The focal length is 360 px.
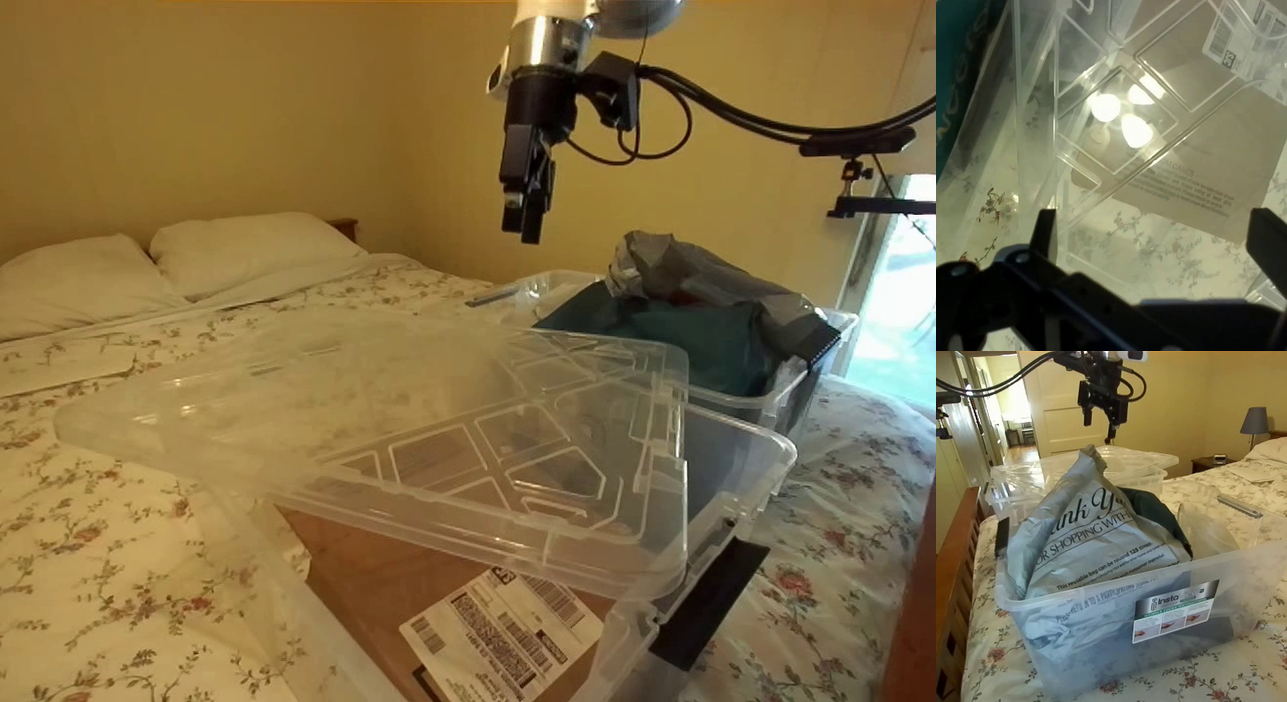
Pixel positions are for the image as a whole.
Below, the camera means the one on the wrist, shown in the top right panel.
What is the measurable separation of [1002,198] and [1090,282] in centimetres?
48.1

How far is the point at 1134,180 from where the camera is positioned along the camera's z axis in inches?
16.84

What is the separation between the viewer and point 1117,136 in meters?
0.412

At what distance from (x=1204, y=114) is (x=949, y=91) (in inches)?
11.61

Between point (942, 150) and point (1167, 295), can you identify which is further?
point (1167, 295)

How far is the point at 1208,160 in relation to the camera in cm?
46.2

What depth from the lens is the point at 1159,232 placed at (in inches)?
27.24

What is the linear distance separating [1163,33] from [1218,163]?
0.175 metres

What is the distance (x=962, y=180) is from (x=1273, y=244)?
1.523 feet

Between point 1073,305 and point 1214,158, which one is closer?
point 1073,305

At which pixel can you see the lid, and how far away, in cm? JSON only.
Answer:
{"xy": [1114, 173], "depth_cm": 41.7}

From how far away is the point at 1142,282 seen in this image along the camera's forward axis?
28.17 inches

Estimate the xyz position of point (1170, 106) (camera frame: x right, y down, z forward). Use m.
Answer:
(0.069, -0.081, 0.431)

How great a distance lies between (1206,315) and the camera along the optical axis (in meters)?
0.093

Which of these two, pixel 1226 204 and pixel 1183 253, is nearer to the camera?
pixel 1226 204

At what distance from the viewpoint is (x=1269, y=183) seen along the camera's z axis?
0.510 metres

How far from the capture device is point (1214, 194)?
18.67 inches

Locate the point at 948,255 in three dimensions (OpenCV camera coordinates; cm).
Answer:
(-25.8, 12.6, 54.7)
